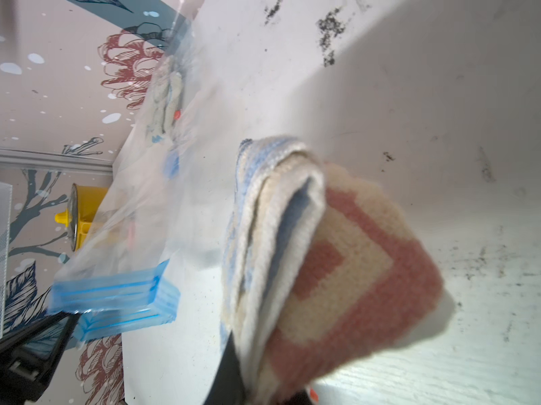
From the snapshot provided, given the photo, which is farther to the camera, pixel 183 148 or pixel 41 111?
pixel 41 111

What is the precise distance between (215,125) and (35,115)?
56.9cm

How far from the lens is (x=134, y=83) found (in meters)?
0.523

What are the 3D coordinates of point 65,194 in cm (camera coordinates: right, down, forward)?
(-69.2, -2.6, 72.2)

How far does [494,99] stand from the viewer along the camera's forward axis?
5.58 inches

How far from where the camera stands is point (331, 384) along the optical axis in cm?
21.1

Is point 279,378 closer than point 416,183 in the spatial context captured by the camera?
Yes

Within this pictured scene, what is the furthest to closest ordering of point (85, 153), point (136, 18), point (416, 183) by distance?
point (85, 153) → point (136, 18) → point (416, 183)

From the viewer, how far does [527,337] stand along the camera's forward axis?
134 millimetres

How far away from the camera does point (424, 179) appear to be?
165 mm

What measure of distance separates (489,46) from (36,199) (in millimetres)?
1015

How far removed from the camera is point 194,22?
0.387m

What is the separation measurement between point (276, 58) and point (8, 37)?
508mm

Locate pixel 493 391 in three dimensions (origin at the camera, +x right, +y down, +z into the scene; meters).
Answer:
(0.130, 0.103, 0.143)

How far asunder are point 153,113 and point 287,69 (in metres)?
0.392

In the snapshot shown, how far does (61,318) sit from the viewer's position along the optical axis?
261mm

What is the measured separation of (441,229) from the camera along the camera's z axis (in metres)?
0.159

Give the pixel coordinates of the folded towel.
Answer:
(338,253)
